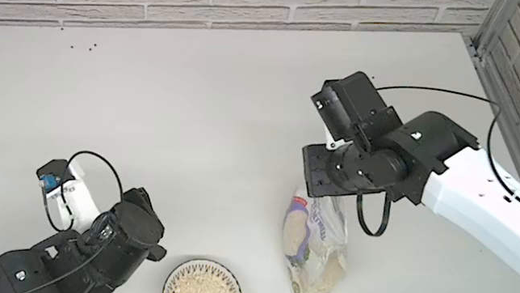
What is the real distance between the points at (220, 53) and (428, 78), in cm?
41.7
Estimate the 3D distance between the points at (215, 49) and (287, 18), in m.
0.17
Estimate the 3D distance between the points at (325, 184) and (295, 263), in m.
0.20
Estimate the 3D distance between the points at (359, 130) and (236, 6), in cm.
63.9
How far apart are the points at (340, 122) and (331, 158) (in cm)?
9.3
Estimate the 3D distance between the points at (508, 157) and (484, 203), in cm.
65.0
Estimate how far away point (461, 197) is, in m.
0.52
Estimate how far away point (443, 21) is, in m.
1.23
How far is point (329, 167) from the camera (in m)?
0.72
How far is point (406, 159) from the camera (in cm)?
54.9
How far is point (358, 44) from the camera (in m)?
1.24
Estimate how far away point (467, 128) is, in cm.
56.2
